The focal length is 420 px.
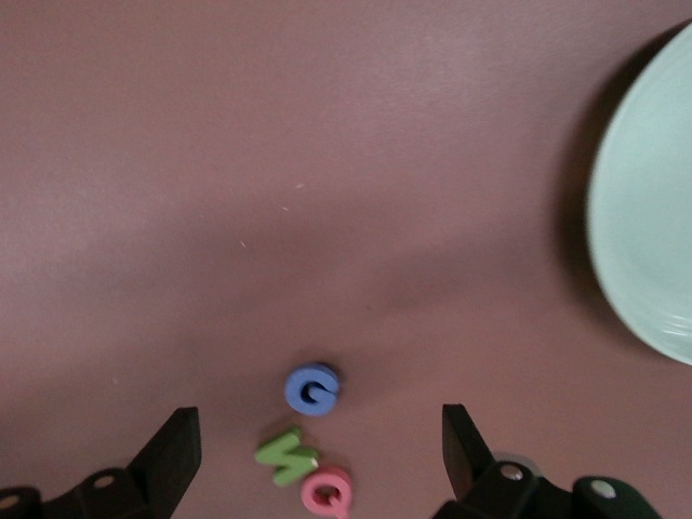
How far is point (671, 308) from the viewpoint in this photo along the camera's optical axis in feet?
0.793

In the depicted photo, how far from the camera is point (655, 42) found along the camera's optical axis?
0.214 meters

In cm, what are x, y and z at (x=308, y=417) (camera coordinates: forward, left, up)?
(26.5, 2.5, -10.0)

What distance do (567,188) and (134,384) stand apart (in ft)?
0.923

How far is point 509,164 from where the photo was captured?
0.228m

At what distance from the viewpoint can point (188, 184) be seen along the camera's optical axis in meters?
0.230

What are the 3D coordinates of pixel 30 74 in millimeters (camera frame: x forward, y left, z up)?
(215, 165, 97)

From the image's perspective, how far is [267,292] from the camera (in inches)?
9.63

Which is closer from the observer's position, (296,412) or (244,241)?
(244,241)

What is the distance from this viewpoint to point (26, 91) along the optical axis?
0.713 ft

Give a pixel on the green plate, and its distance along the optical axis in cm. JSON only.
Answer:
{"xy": [648, 249], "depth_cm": 23.6}

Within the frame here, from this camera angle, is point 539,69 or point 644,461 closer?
point 539,69

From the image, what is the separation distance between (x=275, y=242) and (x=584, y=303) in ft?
0.608

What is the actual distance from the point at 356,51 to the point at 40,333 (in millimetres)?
246

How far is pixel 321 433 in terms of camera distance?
268 millimetres

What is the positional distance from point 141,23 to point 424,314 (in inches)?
8.55

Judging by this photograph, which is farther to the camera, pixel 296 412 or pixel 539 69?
pixel 296 412

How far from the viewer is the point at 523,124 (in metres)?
0.224
